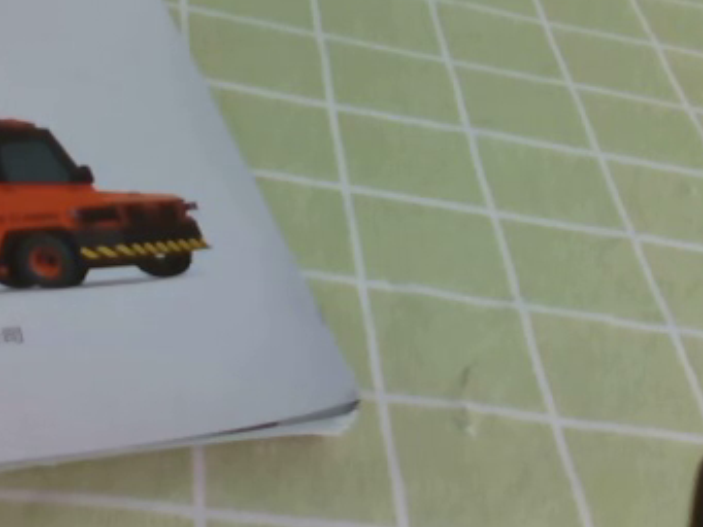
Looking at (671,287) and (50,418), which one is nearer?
(50,418)

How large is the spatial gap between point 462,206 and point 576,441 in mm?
81

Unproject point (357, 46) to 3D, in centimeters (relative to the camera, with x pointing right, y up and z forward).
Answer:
(0.2, 7.2, 40.9)

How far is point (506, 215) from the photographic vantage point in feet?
1.24

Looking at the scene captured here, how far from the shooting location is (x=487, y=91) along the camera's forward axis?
0.42 m

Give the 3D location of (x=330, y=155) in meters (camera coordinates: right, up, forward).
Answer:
(-0.006, 0.032, 0.367)

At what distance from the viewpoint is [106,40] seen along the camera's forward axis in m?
0.36

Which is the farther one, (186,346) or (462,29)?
(462,29)

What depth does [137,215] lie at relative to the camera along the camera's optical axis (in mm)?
319

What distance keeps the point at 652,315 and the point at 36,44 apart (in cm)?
19.4

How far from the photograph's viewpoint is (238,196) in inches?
13.33

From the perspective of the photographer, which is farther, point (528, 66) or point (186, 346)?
point (528, 66)

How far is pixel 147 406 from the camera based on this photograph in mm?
280

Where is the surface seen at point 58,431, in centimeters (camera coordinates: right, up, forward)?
(-6.3, -3.6, 26.8)

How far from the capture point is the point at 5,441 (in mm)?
262

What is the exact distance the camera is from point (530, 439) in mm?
321

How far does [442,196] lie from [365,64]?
59 mm

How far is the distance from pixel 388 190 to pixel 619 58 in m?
0.14

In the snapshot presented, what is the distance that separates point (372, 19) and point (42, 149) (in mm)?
142

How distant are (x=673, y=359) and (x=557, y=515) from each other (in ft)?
0.24

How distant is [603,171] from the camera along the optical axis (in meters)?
0.41
